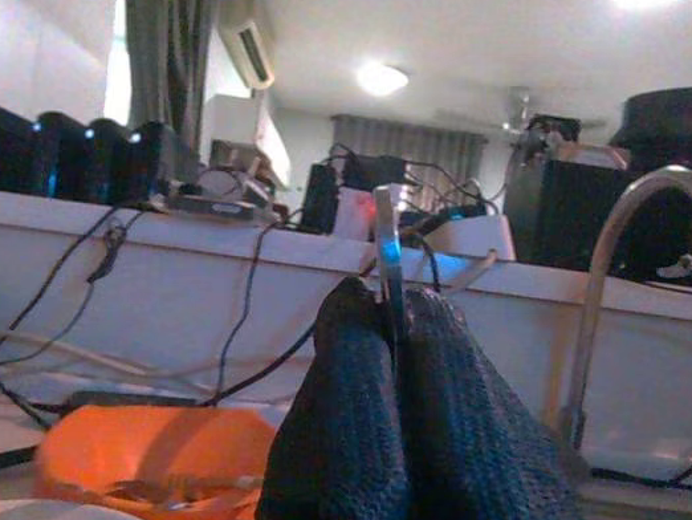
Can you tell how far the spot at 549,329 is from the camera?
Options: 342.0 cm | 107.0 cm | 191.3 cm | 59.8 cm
59.8 cm
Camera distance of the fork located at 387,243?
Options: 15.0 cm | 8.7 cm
8.7 cm
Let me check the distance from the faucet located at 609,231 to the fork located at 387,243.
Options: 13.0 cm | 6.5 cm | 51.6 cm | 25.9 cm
51.6 cm
